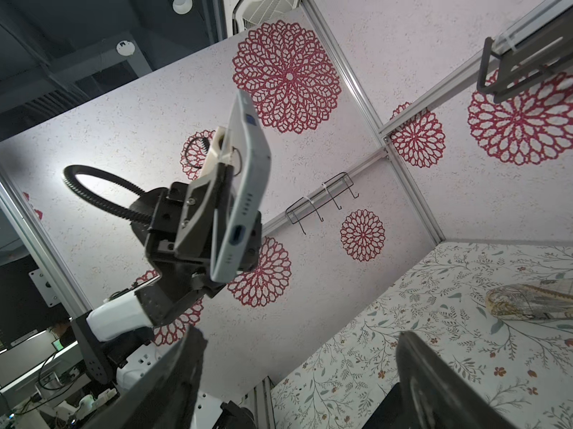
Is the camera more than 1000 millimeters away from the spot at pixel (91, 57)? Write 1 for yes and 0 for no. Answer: 1
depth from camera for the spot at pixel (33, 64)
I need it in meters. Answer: It's about 2.123 meters away.
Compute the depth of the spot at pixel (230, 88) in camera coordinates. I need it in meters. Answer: The camera is 0.788 meters from the spot at pixel (230, 88).
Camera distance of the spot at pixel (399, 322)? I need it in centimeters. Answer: Maybe 59.0 centimeters.
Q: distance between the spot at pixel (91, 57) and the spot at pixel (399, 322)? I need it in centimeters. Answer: Close to 303.0 centimeters.
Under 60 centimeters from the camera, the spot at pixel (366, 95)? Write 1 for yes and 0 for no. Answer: 0
